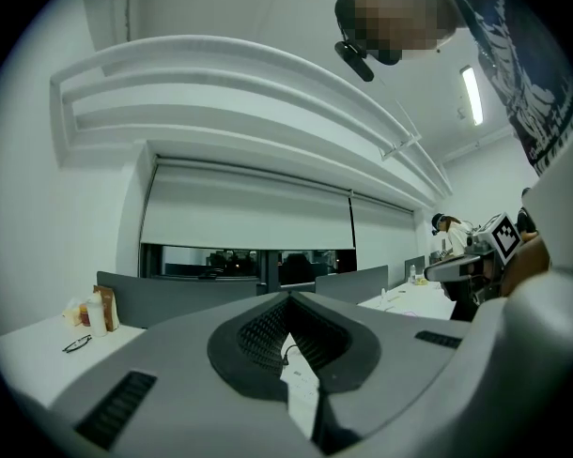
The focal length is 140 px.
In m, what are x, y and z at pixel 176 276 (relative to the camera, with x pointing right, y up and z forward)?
(-0.770, -0.339, 0.822)

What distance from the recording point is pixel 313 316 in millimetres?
77

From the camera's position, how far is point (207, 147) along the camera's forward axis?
750 mm

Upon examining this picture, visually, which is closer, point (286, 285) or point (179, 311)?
point (179, 311)

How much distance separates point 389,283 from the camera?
1444 mm

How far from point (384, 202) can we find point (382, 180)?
1.048 ft

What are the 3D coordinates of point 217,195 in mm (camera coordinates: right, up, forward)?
(-473, 227, 899)

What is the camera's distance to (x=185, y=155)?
0.782 meters

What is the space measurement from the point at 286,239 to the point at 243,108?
97.4 centimetres

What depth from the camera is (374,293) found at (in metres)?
0.951

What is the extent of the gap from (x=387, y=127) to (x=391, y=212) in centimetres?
128.8

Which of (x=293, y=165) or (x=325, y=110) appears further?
(x=293, y=165)

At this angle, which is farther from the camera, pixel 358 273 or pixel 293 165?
pixel 293 165

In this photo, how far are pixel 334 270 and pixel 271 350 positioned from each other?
50.29 inches

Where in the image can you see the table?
(27, 338)

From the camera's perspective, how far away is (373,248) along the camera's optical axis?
1413 millimetres

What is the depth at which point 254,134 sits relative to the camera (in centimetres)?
88.1

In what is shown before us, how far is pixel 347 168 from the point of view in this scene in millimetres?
1156
